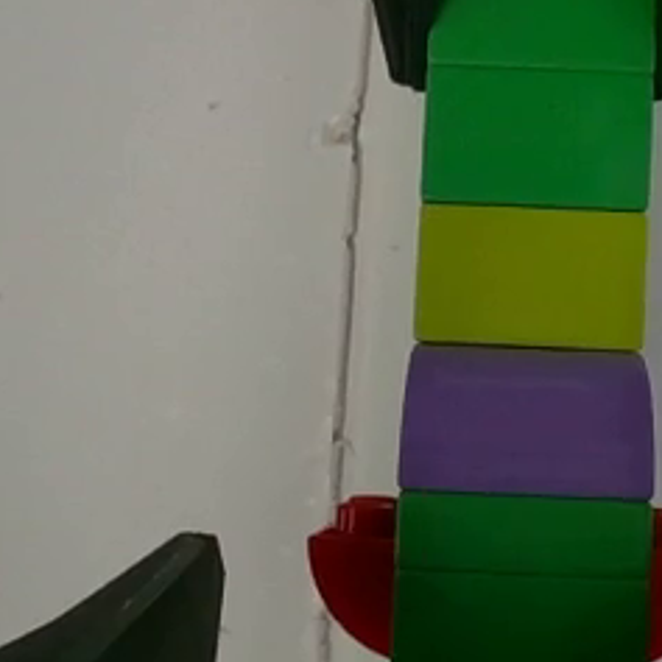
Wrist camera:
Q1. How long is the purple brick at (495, 423) please in centimetres? Format: JSON
A1. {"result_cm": 3.2}

Q2. The yellow-green brick at (509, 277) length in centimetres? Format: JSON
A2. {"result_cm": 3.1}

Q3. Tell me the distance between the camera and the purple brick at (495, 423). [centimetres] Format: JSON
A3. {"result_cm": 14.0}

Q4. Let's figure out how wide the yellow-green brick at (509, 277) is. [centimetres] Format: JSON
A4. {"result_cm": 1.8}

Q5. Report the depth value at the yellow-green brick at (509, 277). [centimetres] Format: JSON
A5. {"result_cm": 15.1}

